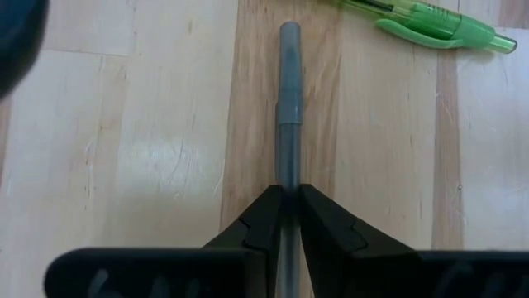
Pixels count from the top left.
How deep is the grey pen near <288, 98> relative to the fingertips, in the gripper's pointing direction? Approximately 0.006 m
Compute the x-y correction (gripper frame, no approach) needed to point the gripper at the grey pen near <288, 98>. 0.002 m left, then 0.039 m up
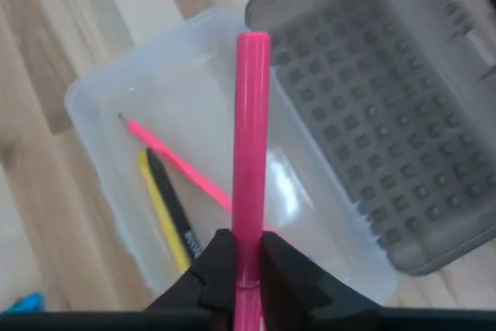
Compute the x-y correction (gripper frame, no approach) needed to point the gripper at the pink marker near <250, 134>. 0.001 m right, then 0.037 m up
